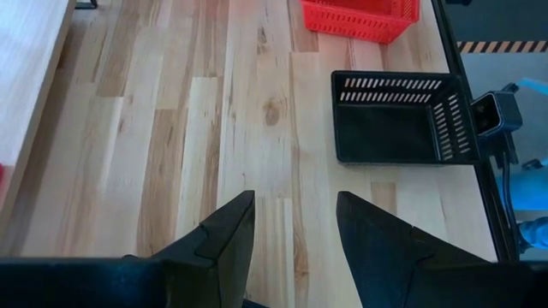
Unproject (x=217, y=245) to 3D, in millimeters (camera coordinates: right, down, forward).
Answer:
(-13, 20, 63)

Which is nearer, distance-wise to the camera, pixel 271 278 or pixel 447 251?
pixel 447 251

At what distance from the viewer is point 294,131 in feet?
1.173

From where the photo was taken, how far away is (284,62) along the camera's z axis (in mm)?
392

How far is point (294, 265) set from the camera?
30.5 cm

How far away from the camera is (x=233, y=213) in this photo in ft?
0.269

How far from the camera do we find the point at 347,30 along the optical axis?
1.282ft

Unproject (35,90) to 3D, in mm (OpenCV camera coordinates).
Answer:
(-278, -77, 317)

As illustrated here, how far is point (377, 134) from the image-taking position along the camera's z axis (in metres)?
0.358

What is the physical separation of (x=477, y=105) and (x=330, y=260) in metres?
0.262

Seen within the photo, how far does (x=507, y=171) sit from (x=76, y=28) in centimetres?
60.5

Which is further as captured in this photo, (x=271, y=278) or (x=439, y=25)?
(x=439, y=25)

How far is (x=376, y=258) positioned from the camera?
75 millimetres

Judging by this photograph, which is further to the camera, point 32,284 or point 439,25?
point 439,25

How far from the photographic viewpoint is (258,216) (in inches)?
12.64

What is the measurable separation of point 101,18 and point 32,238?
1.041 ft

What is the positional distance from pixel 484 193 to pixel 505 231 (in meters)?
0.046

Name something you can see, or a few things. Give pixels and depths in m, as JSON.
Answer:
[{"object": "black basket", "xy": [398, 118], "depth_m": 0.366}]
